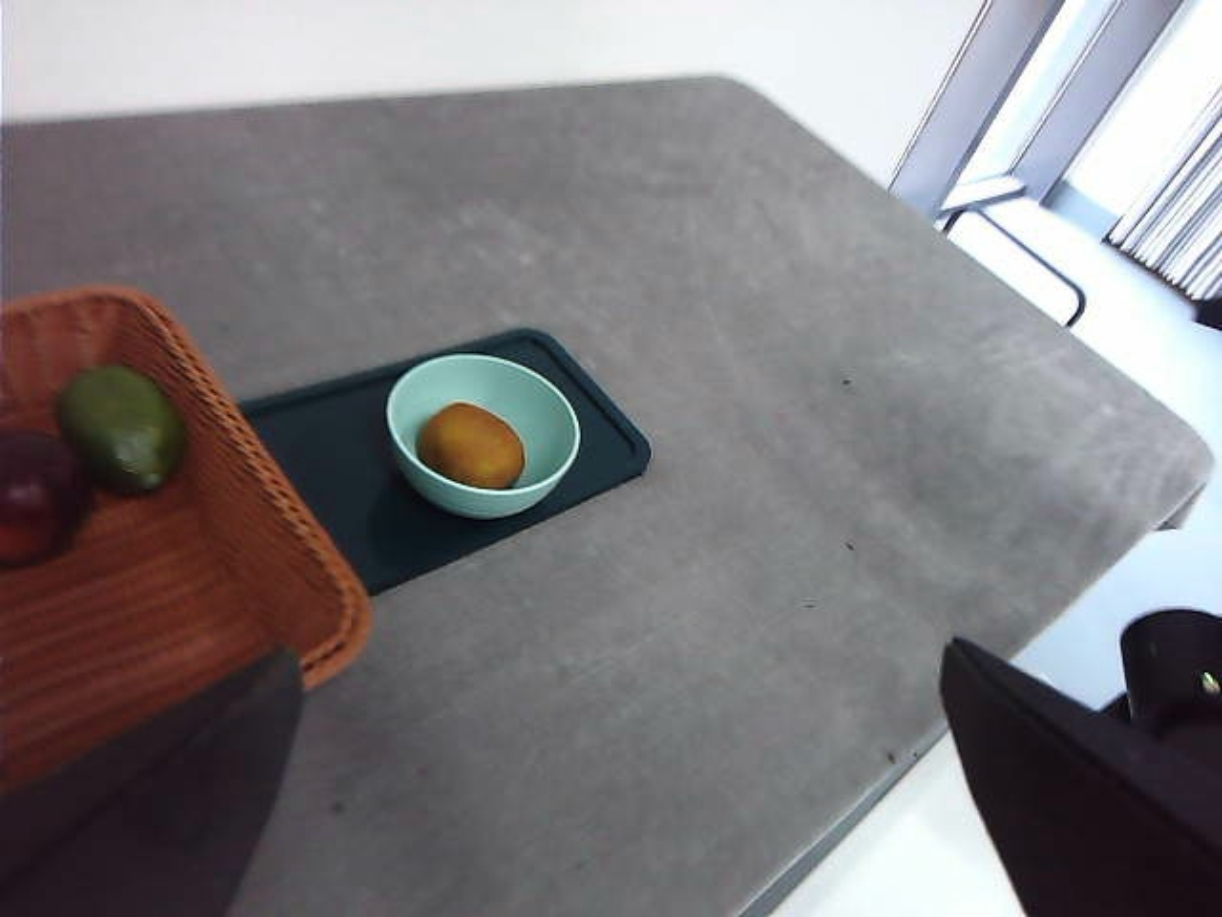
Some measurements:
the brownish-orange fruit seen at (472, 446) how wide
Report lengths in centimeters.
6.9 centimeters

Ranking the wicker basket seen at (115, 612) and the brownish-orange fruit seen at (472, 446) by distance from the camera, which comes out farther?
the brownish-orange fruit

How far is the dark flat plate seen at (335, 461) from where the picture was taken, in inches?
22.0 inches

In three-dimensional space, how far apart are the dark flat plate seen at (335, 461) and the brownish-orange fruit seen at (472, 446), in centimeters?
9.4 centimeters

